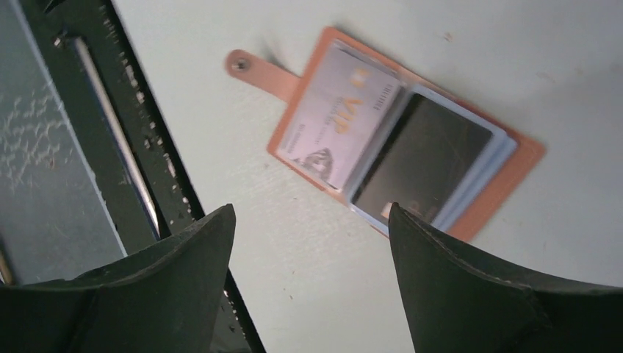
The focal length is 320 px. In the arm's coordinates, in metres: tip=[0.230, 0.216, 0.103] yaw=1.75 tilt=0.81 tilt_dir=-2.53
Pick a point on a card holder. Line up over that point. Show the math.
Card holder: at (250, 69)
Where the gripper would land: (358, 183)
Offset right in the picture ≈ -0.085 m
Offset up in the picture ≈ 0.081 m
Picture right, in the arm's axes = (cos(yaw), sin(yaw)) = (cos(1.75), sin(1.75)) = (-0.178, 0.984)
Picture up, in the arm's axes = (-sin(yaw), cos(yaw)) = (-0.984, -0.178)
Move = offset right × picture right + offset up × picture up = -0.085 × (-0.178, 0.984) + 0.081 × (-0.984, -0.178) = (-0.065, -0.098) m
New position = tip + move = (0.230, 0.216) + (-0.065, -0.098) = (0.165, 0.118) m
Distance to move = √((-0.065)² + (-0.098)²) = 0.118 m
Lined up to begin with (within 0.02 m)? 0.118 ≥ 0.02, so no
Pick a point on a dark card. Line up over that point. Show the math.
Dark card: at (436, 143)
Where the gripper would land: (358, 183)
Offset right in the picture ≈ 0.050 m
Offset up in the picture ≈ 0.029 m
Picture right, in the arm's axes = (cos(yaw), sin(yaw)) = (cos(1.75), sin(1.75)) = (-0.178, 0.984)
Picture up, in the arm's axes = (-sin(yaw), cos(yaw)) = (-0.984, -0.178)
Move = offset right × picture right + offset up × picture up = 0.050 × (-0.178, 0.984) + 0.029 × (-0.984, -0.178) = (-0.037, 0.044) m
New position = tip + move = (0.230, 0.216) + (-0.037, 0.044) = (0.193, 0.260) m
Distance to move = √((-0.037)² + 0.044²) = 0.057 m
Lined up to begin with (within 0.02 m)? 0.057 ≥ 0.02, so no
